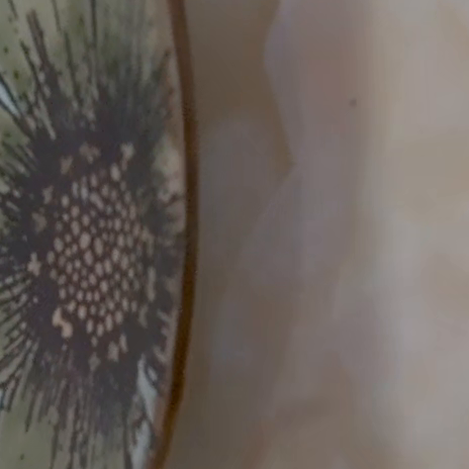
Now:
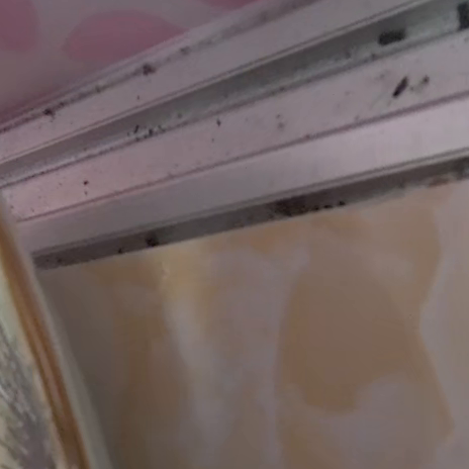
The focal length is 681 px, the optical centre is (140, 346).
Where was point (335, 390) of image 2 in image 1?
hidden
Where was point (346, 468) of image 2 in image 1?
hidden
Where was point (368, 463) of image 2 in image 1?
[209, 213]
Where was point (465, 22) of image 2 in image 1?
out of view
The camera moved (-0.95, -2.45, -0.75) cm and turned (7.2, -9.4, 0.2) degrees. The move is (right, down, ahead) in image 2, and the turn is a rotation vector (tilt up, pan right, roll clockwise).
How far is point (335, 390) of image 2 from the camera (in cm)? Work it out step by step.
In image 1: hidden, so can't triangulate
Depth ~ 11.6 cm
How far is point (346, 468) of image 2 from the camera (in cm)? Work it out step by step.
In image 1: hidden, so can't triangulate
Depth ~ 11.6 cm
